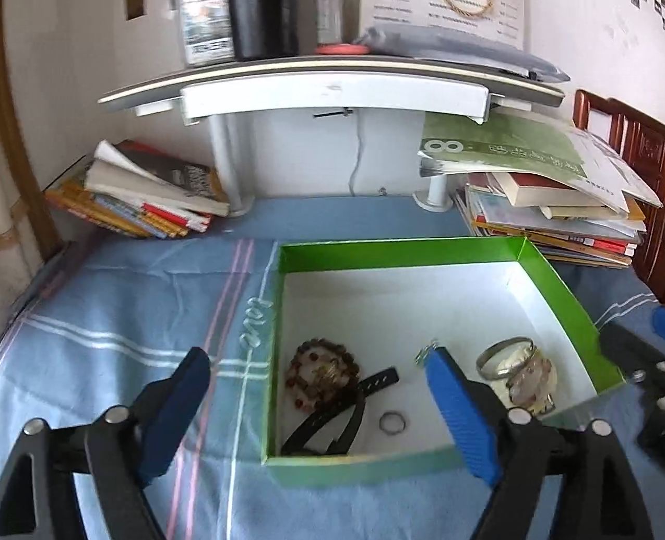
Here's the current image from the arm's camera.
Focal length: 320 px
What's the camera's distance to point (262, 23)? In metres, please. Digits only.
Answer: 0.214
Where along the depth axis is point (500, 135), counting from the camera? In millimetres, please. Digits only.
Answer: 320
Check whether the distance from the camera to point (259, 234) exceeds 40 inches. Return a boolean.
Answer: False
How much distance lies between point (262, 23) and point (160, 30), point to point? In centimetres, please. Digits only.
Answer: 31.7
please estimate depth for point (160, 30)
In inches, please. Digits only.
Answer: 14.1
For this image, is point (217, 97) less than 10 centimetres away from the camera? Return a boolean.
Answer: False
